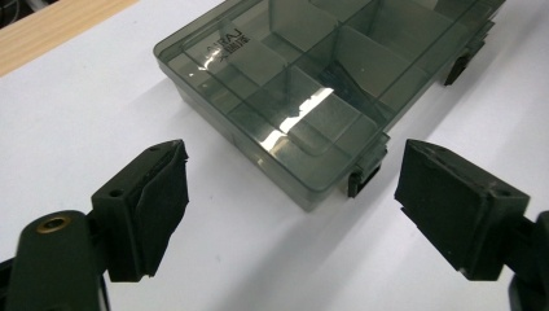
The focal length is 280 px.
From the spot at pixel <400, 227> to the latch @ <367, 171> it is 1.7 in.
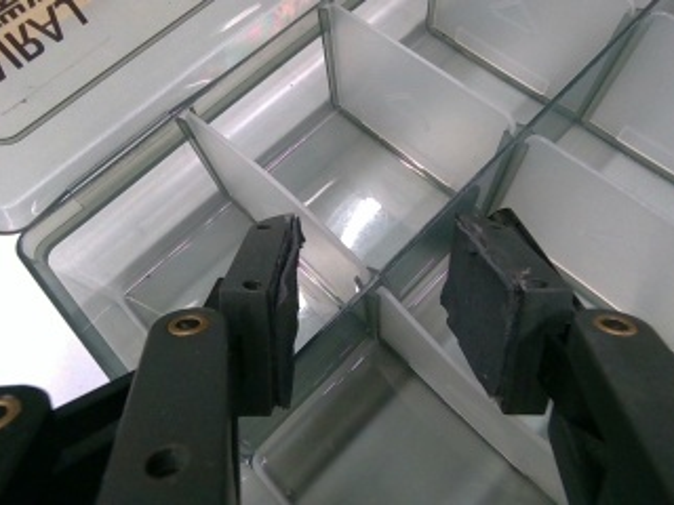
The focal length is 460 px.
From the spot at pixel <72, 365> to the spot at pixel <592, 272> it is 5.8 in.
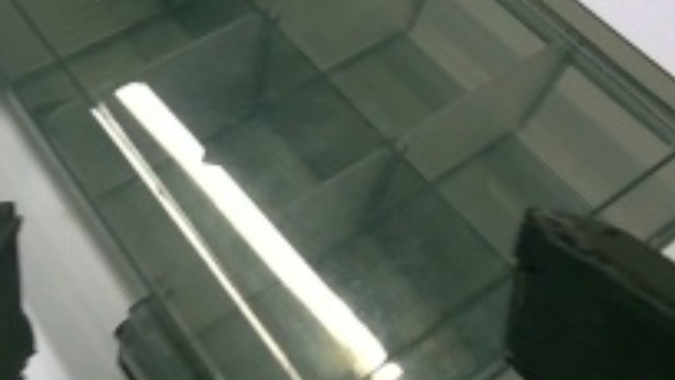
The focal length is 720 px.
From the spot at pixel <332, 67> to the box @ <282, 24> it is 1.6 in.
